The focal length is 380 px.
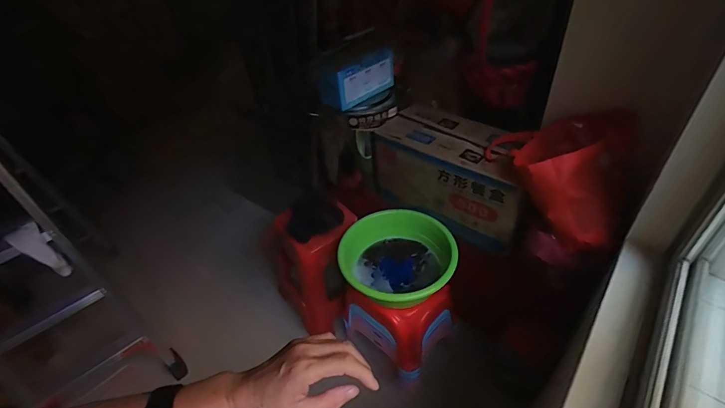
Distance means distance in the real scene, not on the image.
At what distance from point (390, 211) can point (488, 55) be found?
0.583 m

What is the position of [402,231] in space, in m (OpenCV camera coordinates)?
(0.140, 0.097, 1.332)

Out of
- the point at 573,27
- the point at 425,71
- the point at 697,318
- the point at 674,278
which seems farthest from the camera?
the point at 425,71

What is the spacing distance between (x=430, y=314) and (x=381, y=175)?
492 mm

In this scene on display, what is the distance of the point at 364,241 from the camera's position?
1.319 metres

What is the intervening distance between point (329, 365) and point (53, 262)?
1054mm

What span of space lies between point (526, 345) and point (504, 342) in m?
0.079

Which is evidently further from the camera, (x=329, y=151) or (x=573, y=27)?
(x=329, y=151)

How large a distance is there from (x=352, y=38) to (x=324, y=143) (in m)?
0.483

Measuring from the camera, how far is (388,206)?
1.318 m

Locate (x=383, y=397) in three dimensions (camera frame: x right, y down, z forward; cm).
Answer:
(7.0, 65.5, 129.5)

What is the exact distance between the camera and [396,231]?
4.370 feet

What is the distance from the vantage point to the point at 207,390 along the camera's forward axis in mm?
394

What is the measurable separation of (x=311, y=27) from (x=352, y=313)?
109.8 cm

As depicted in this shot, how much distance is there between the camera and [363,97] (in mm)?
1299

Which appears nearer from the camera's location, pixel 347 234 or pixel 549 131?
pixel 549 131

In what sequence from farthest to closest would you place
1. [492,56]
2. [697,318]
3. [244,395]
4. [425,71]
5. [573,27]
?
[425,71] → [492,56] → [573,27] → [697,318] → [244,395]

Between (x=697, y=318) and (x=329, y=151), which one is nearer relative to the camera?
(x=697, y=318)

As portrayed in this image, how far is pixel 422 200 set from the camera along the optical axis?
48.55 inches

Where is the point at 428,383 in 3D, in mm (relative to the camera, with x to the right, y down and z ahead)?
(222, 607, 1290)

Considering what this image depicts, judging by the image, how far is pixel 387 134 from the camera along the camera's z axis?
1246mm

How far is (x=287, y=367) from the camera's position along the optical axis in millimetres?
385

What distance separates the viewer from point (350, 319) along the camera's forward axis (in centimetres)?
137.5
